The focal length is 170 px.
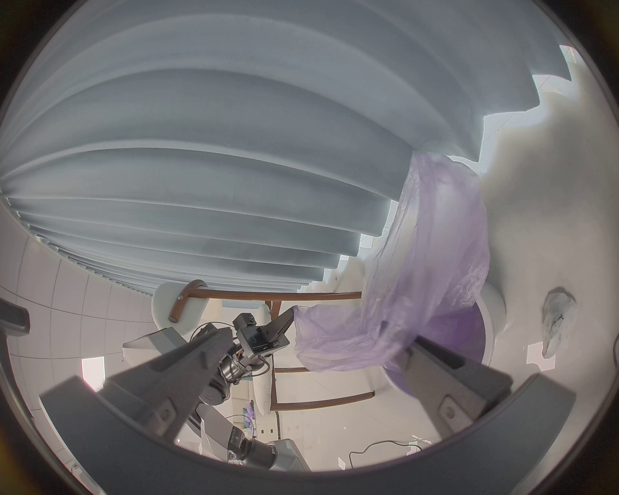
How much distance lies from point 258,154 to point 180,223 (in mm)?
379

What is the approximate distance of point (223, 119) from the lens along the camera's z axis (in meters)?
0.219

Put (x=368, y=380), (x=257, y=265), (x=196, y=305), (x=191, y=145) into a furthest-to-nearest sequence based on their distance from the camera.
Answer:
(x=257, y=265) > (x=368, y=380) > (x=196, y=305) > (x=191, y=145)

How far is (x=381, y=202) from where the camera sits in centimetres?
50.5

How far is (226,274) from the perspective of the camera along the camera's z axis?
839mm

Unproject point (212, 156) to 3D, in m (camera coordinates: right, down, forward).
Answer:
(-0.223, -0.213, 0.323)

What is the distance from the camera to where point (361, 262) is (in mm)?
704

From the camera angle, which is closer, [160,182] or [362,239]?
[160,182]

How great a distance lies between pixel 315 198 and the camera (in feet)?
1.439

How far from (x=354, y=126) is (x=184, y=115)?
12.51 inches

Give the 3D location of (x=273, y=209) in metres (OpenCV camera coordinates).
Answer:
(-0.091, -0.100, 0.423)

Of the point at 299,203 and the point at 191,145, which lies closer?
the point at 191,145

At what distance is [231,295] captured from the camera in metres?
0.450

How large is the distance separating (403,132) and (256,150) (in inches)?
13.21

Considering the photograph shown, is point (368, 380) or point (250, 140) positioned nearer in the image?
point (250, 140)

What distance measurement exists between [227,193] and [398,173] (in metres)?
0.427

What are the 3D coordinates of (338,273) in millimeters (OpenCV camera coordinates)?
(159, 135, 889)

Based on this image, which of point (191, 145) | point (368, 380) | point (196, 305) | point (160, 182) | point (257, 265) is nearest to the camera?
point (191, 145)

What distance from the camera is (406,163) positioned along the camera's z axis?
1.193ft

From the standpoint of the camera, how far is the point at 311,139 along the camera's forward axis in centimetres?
27.8

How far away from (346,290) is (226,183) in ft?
2.218

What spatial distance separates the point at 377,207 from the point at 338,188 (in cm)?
15.9

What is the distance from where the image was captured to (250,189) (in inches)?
15.12
